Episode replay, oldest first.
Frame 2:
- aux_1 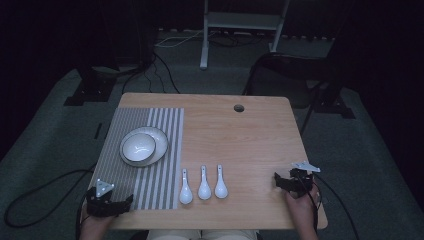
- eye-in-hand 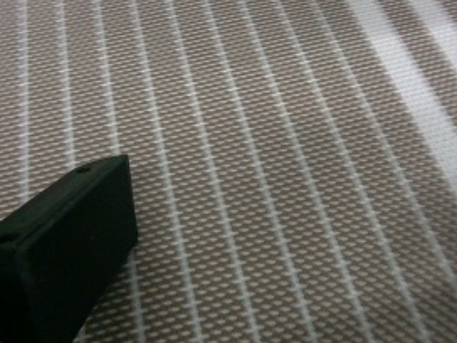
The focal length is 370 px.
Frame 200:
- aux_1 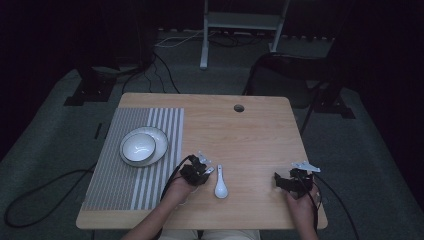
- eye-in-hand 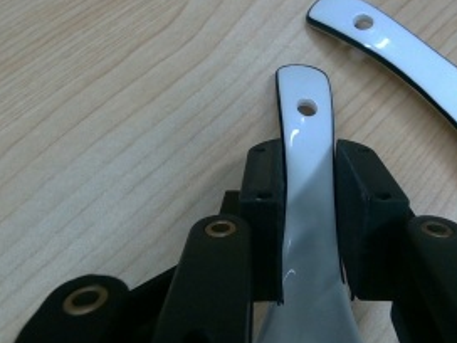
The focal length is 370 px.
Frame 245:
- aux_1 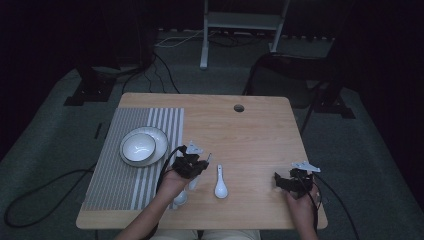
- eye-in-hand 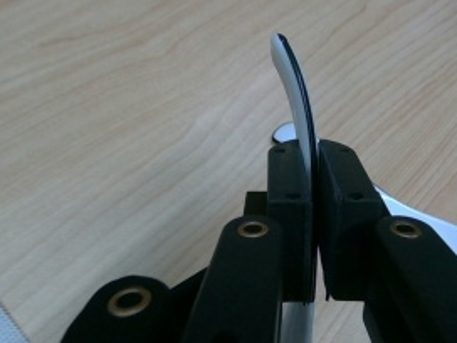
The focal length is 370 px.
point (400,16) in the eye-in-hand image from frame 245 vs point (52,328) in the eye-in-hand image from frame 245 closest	point (52,328) in the eye-in-hand image from frame 245
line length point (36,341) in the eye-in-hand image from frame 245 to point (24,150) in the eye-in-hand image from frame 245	8.9 cm
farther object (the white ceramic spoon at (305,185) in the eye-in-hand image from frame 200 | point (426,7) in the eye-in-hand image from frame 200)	point (426,7) in the eye-in-hand image from frame 200
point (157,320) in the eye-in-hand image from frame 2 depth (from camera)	10.6 cm
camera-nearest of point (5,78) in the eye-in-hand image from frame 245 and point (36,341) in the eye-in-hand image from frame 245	point (36,341) in the eye-in-hand image from frame 245
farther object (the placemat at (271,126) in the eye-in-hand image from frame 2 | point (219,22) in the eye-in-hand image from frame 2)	point (219,22) in the eye-in-hand image from frame 2
